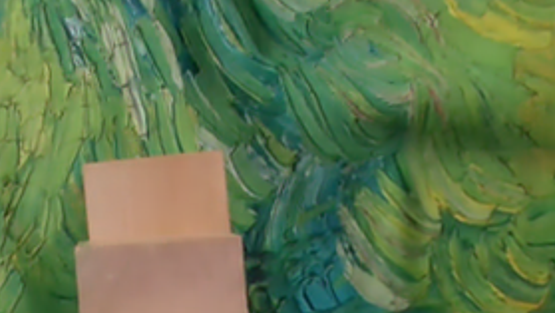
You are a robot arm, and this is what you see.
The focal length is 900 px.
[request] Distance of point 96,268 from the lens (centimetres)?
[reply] Depth: 29.3 centimetres.
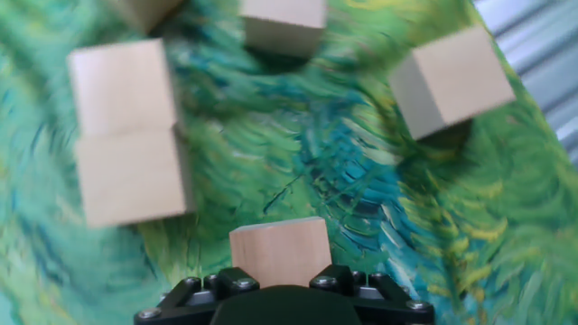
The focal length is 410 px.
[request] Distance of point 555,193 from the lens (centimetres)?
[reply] Depth: 35.9 centimetres.
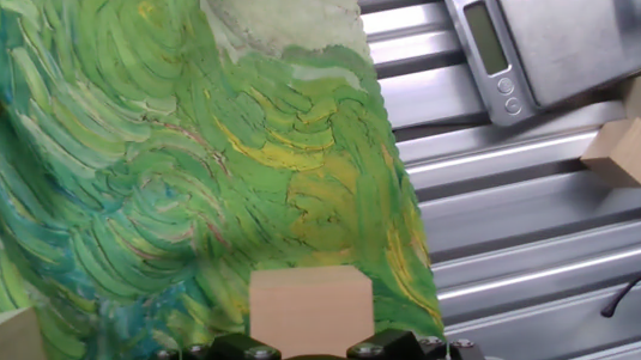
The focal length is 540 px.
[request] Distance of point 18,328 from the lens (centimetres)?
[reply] Depth: 27.5 centimetres.
